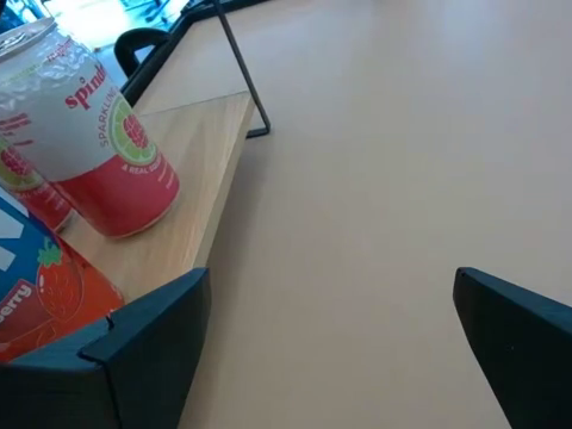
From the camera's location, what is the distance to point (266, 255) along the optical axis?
0.280 metres

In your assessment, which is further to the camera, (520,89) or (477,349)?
(520,89)

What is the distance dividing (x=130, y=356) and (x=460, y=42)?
1.461ft

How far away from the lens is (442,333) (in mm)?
201

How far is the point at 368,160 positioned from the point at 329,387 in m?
0.185

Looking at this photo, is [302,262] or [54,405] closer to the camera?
[54,405]

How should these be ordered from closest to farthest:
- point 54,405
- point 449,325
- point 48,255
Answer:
point 54,405 < point 48,255 < point 449,325

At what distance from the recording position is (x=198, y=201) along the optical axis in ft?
0.889

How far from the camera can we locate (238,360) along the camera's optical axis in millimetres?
229

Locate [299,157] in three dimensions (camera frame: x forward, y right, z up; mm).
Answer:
(350, 13, 51)

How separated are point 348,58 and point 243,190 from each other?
226mm

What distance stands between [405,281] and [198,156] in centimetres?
18.8

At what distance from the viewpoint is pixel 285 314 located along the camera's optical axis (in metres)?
0.241

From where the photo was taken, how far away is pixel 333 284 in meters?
0.245

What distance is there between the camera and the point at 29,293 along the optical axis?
15.9 cm

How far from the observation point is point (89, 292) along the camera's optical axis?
0.187 meters

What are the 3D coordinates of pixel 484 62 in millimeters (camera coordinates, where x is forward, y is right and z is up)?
(362, 190, 145)

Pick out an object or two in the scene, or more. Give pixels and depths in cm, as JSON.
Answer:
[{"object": "cans", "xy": [80, 131], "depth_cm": 20.7}]
